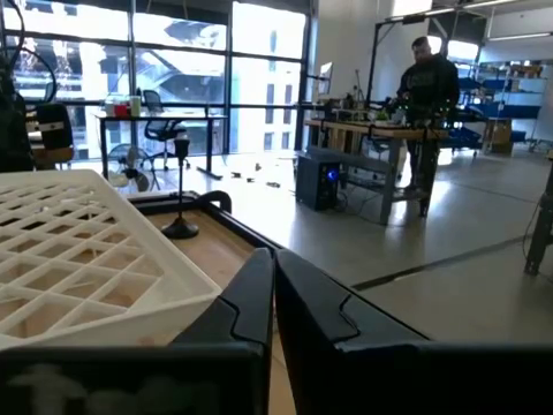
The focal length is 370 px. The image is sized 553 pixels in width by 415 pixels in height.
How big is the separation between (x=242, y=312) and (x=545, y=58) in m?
6.496

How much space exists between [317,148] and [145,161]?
1.938m

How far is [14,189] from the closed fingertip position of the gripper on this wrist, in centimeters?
38.3

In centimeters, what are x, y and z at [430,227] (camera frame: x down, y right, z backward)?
(18.3, 138.9, -354.5)

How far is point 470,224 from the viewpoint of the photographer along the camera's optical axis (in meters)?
3.711

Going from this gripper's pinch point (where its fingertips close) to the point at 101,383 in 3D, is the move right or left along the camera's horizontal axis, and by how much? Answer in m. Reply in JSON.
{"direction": "left", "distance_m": 0.017}

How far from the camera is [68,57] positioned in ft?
13.179

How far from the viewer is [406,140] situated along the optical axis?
11.628 ft

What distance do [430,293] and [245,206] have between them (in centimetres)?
199.2

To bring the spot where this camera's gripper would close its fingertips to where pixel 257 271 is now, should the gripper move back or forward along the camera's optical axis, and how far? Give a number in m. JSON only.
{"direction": "back", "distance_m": 0.020}

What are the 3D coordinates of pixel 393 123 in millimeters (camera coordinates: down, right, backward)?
(-780, 1081, -3606)

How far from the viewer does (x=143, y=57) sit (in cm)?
438.1

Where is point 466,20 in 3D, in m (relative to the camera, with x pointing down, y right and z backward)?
(-2.505, 2.523, -5.208)

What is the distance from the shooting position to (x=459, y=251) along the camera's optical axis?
3.053 metres

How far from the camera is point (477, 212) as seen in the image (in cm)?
407.3

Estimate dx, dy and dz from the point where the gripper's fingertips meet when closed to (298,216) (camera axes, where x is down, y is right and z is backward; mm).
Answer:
(64, 206, -3550)

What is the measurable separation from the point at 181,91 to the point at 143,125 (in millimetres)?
646

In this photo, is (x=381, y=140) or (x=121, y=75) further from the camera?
(x=121, y=75)

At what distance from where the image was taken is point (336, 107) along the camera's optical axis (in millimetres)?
4214

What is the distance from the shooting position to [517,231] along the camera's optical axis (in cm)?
359.6

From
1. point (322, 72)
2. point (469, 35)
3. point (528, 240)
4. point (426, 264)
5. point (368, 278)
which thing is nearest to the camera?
point (368, 278)

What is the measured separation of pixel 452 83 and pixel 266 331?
3.927 m

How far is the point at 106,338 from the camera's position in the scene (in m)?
0.160

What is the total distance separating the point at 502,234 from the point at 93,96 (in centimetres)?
446.2

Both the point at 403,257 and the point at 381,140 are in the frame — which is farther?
the point at 381,140

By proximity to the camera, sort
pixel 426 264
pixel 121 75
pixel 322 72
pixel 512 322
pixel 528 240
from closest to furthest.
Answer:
pixel 512 322 → pixel 426 264 → pixel 528 240 → pixel 121 75 → pixel 322 72

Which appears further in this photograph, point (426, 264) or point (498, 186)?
point (498, 186)
